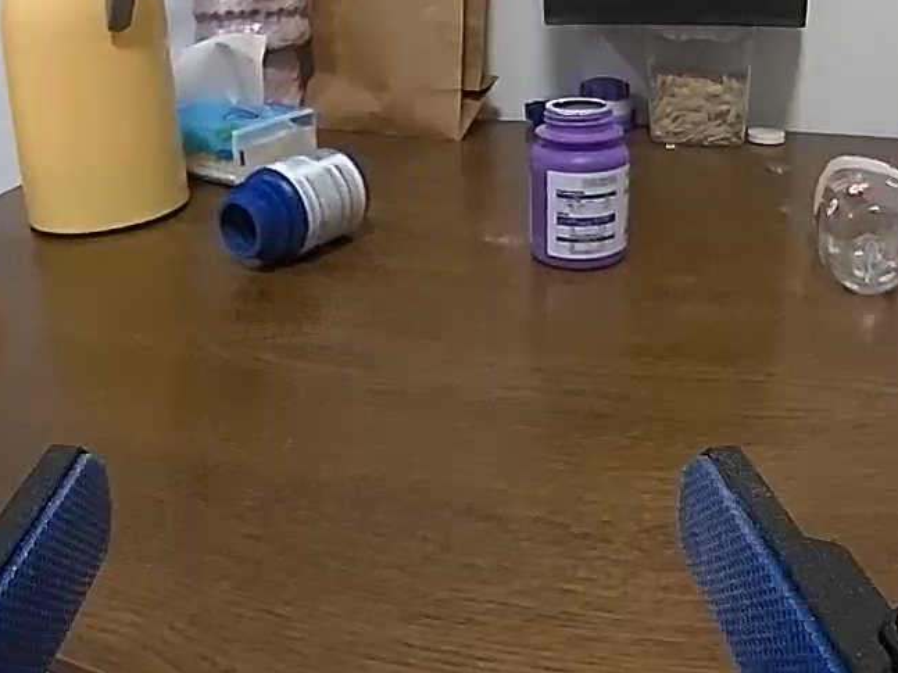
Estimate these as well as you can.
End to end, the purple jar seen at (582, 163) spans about 0.105 metres.
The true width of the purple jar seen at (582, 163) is 0.060 metres.
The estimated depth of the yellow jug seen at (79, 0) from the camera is 0.585 metres.
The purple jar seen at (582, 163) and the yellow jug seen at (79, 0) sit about 0.376 metres from each other.
